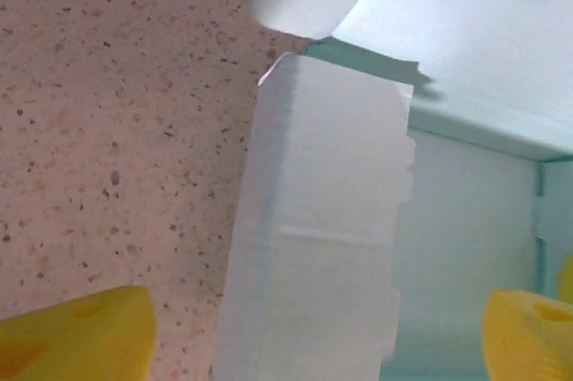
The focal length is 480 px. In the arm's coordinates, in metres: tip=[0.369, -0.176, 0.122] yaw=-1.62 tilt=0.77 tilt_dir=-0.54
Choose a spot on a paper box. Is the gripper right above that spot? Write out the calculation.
Paper box: pixel (323, 248)
Going straight down, the gripper lands at: (264, 291)
Error right in the image ≈ 0.015 m
Error up in the image ≈ 0.011 m
Image right, in the arm's axes = (cos(yaw), sin(yaw)) = (cos(-1.62), sin(-1.62)) = (-0.049, -0.999)
Image up, in the arm's axes = (-sin(yaw), cos(yaw)) = (0.999, -0.049)
Move = error right × image right + error up × image up = 0.015 × (-0.049, -0.999) + 0.011 × (0.999, -0.049) = (0.010, -0.016) m
New position = tip + move = (0.369, -0.176) + (0.010, -0.016) = (0.379, -0.192) m
Distance to move = √(0.010² + (-0.016)²) = 0.019 m
Lined up (within 0.02 m)? 0.019 < 0.02, so yes
